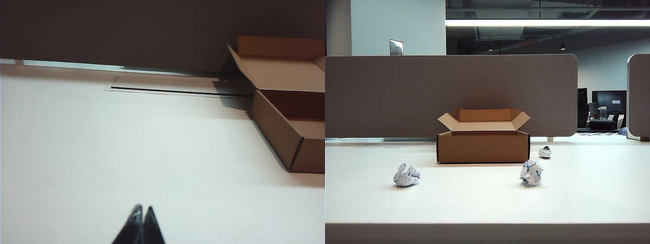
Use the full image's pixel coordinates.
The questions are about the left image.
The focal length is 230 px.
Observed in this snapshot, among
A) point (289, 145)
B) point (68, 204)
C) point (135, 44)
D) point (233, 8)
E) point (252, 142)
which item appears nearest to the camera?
point (68, 204)

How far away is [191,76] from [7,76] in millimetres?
519

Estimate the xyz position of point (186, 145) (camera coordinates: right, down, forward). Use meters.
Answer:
(0.034, 0.040, 0.400)

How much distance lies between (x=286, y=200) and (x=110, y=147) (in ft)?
0.887

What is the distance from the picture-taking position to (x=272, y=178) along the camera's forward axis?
340mm

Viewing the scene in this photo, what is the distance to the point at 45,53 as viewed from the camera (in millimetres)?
698

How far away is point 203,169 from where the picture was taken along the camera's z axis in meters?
0.348

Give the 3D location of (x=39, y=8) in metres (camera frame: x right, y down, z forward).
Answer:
(-0.347, -0.311, 0.631)

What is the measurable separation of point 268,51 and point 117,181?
0.536 m

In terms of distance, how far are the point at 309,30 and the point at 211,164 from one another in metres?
0.526

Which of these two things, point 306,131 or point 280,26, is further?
point 280,26

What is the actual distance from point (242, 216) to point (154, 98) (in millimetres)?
351

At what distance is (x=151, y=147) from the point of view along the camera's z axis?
0.389 m

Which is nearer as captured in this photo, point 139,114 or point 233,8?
point 139,114

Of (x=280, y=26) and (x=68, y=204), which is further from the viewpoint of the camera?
(x=280, y=26)

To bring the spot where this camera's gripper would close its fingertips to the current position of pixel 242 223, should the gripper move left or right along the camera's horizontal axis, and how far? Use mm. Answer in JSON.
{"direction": "right", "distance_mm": 97}

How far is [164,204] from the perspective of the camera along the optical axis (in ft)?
0.950

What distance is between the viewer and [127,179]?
322mm

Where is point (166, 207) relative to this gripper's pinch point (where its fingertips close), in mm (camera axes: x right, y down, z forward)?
(8, 67, 191)

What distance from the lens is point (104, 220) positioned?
0.266 metres

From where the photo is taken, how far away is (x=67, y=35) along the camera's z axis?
66.7 centimetres

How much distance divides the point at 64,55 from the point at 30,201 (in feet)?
1.746

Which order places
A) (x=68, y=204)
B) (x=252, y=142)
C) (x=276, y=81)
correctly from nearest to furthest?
(x=68, y=204) < (x=252, y=142) < (x=276, y=81)

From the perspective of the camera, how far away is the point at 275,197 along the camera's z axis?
309 millimetres

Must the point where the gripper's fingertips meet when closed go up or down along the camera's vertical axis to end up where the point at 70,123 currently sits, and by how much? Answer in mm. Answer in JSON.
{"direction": "up", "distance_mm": 37}

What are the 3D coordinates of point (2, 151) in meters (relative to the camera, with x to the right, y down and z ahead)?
(-0.256, 0.045, 0.361)

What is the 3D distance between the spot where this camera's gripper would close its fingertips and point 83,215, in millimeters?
208
